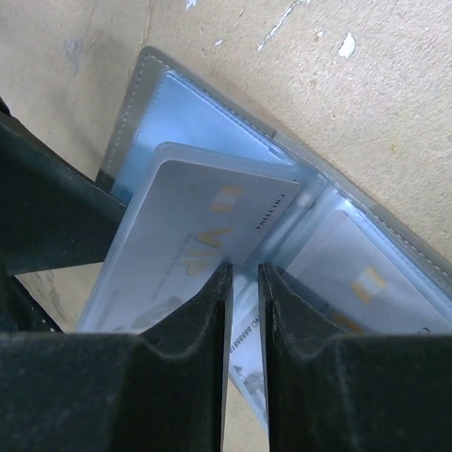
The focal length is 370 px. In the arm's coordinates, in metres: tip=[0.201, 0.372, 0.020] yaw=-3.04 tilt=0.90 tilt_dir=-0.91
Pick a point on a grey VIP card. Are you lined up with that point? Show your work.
Grey VIP card: pixel (206, 206)
Spot straight below the gripper: (246, 270)
Error right in the image ≈ 0.007 m, ignoring height (the point only appears left of the landing spot because of the viewpoint)
Error up in the image ≈ 0.029 m
Image right, in the arm's axes = (cos(yaw), sin(yaw)) = (cos(-3.04), sin(-3.04)) = (-0.995, -0.101)
Image up, in the arm's axes = (-sin(yaw), cos(yaw)) = (0.101, -0.995)
Move = error right × image right + error up × image up = 0.007 × (-0.995, -0.101) + 0.029 × (0.101, -0.995) = (-0.004, -0.030) m
Goal = tip + move = (0.201, 0.372) + (-0.004, -0.030) = (0.197, 0.342) m
Length of the move = √((-0.004)² + (-0.030)²) = 0.030 m
Lined up (within 0.02 m)? 0.030 ≥ 0.02, so no
